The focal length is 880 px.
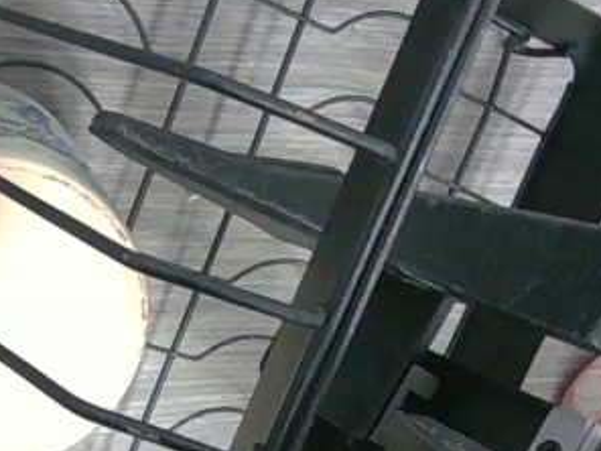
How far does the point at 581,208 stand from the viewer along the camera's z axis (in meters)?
0.37

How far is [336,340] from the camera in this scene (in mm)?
124

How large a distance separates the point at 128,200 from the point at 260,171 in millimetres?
154

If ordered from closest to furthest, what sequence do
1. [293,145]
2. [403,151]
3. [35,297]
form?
[403,151] < [35,297] < [293,145]

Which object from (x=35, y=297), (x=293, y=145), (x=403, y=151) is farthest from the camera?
(x=293, y=145)

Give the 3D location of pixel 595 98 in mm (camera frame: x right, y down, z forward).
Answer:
(117, -50, 390)

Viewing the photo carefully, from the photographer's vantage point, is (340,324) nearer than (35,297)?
Yes

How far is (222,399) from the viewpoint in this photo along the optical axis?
14.74 inches

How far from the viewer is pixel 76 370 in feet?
0.63

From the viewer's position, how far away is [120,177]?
33.5cm

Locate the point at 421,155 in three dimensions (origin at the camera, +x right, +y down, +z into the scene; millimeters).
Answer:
(15, -9, 122)

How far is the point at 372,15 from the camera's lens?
1.184 feet

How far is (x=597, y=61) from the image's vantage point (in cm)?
38.7

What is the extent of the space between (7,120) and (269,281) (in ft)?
0.58

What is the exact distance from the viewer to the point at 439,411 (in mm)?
214

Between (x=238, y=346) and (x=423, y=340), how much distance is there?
0.562 ft

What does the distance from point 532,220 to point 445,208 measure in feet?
0.06

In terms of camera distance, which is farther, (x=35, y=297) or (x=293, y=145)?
(x=293, y=145)

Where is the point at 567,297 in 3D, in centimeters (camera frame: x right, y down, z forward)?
(4.8, 1.4, 17.3)

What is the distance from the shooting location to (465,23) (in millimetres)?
121

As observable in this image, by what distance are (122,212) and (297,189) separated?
0.16 metres

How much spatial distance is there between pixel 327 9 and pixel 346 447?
0.19 m

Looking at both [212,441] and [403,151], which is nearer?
[403,151]
